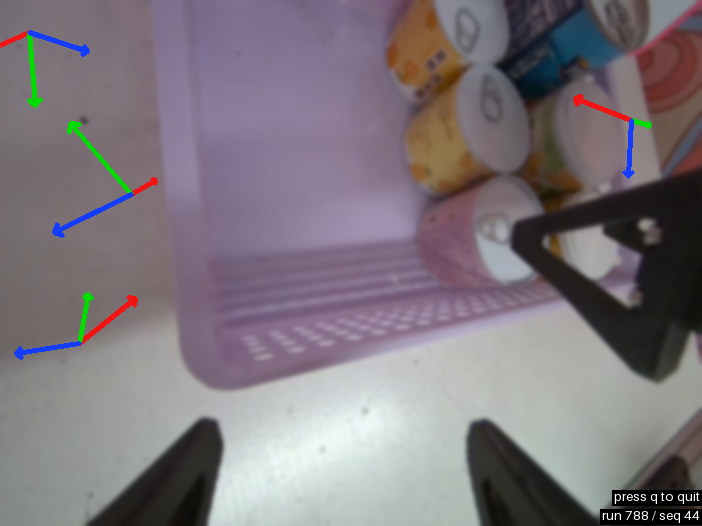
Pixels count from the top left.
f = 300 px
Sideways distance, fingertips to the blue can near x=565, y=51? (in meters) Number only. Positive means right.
0.16
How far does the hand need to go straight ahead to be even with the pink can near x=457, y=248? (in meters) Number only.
0.14
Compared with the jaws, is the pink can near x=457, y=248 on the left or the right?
right
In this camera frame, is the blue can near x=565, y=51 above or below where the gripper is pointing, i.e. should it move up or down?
up
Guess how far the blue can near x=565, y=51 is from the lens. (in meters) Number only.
0.22
